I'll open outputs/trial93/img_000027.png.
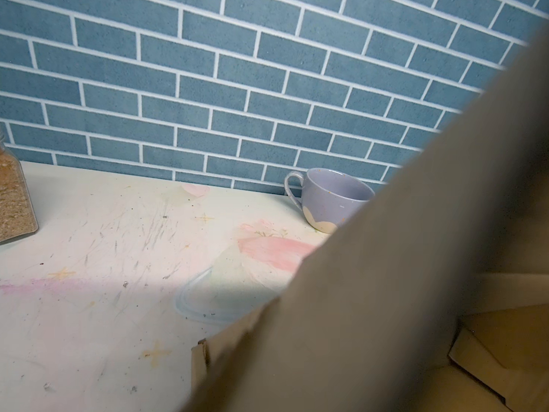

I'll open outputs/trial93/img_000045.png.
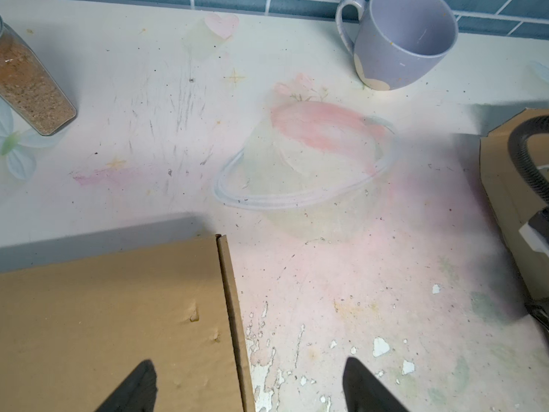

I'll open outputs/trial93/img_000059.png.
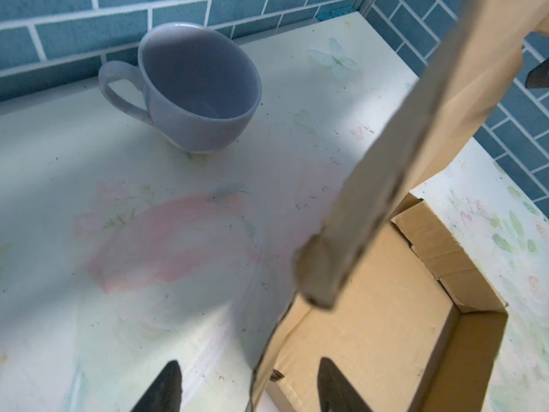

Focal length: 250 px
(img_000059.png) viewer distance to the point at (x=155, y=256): 22.8cm
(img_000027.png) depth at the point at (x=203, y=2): 39.9cm
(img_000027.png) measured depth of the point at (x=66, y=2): 35.7cm
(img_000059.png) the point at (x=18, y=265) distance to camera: 17.9cm
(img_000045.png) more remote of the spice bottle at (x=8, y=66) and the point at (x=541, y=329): the point at (x=541, y=329)
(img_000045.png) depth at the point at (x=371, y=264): 31.6cm
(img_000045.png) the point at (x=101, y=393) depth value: 17.4cm
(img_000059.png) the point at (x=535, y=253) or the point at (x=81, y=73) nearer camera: the point at (x=81, y=73)
